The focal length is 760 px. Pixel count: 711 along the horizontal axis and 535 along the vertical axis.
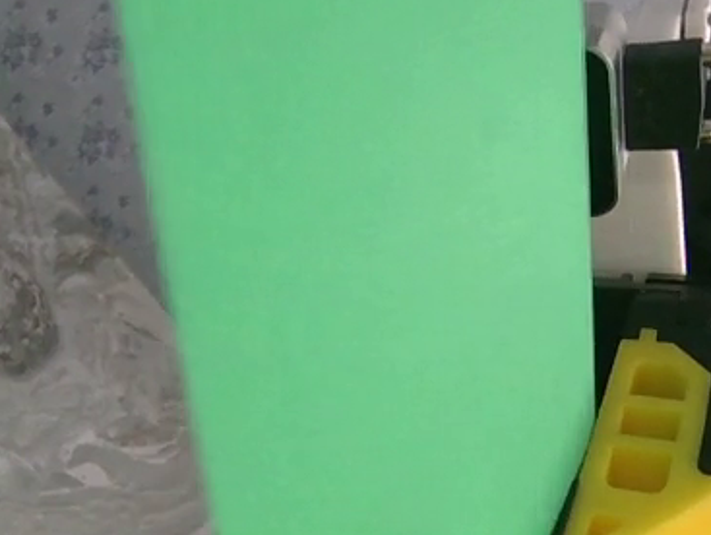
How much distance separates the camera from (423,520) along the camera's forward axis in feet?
0.27

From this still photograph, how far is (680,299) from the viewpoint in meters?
0.17

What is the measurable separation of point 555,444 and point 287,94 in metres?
0.09

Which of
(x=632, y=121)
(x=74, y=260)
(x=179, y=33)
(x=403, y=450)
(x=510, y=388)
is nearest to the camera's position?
(x=179, y=33)

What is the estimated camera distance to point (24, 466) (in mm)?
477

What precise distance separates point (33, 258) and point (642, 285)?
0.55 m

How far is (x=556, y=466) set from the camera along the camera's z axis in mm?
130

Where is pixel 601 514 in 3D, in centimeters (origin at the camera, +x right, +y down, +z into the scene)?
(4.2, 4.2, 12.5)

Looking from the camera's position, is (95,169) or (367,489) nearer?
(367,489)

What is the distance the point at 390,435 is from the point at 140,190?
0.74 metres

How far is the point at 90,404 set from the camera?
565 millimetres

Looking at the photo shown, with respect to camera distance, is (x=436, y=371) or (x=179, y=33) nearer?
(x=179, y=33)

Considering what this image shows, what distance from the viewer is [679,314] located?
16.3 cm

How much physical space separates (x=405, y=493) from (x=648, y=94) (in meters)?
0.12

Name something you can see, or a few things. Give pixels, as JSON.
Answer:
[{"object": "sheet", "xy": [361, 264]}]

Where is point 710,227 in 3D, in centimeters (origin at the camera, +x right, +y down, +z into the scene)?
(10.9, -1.2, 23.0)

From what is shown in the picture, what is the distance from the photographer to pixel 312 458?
0.06m

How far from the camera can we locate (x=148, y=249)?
0.79 metres
